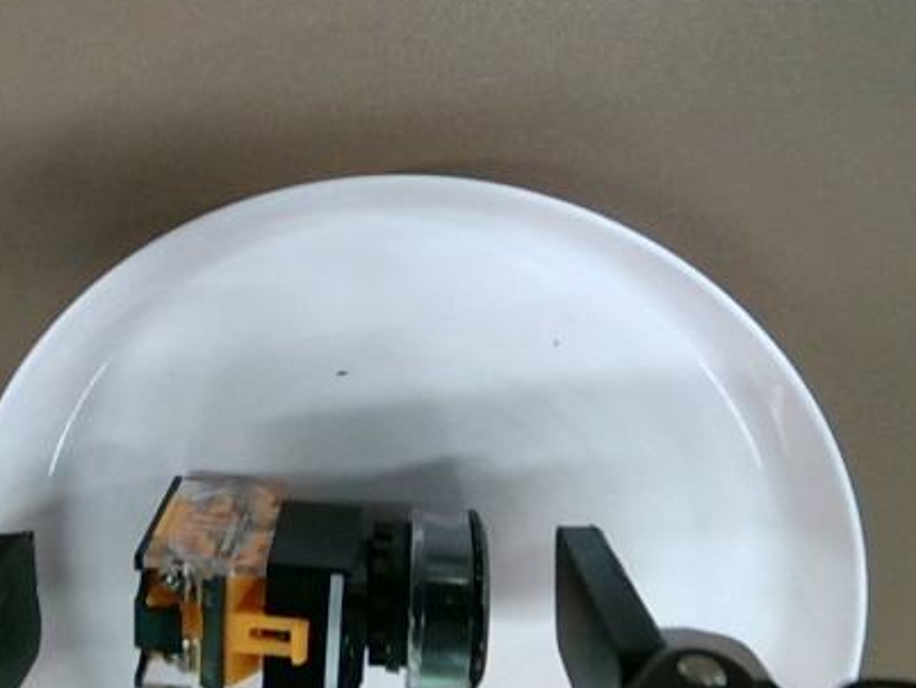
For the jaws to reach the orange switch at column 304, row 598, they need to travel 0.1 cm to the right, 1.2 cm down and 0.3 cm forward.
